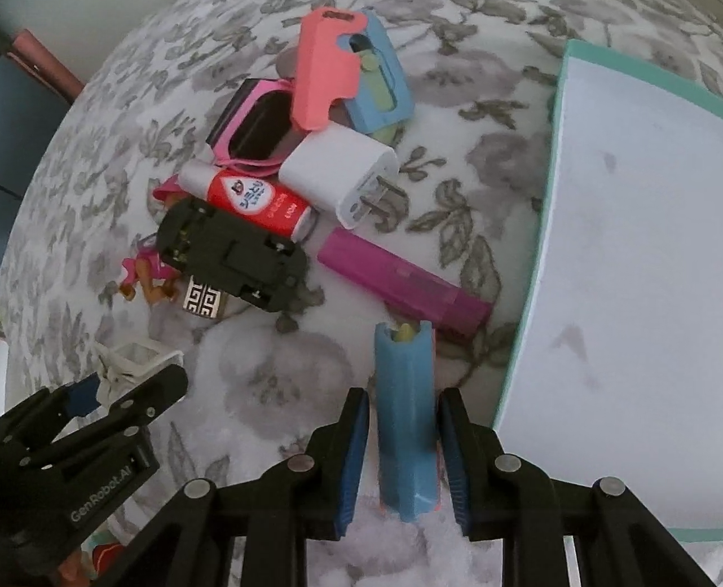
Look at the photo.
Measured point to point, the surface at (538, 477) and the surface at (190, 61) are 17 inches apart.
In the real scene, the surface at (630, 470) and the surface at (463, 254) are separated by 5 inches, point to point.
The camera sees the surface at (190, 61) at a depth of 11 inches.
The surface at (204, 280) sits 6 inches from the camera.
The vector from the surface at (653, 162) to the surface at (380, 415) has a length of 7 inches.
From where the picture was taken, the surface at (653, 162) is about 5 inches away.
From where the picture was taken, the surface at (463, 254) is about 6 inches away.
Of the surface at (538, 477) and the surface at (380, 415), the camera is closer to the surface at (538, 477).
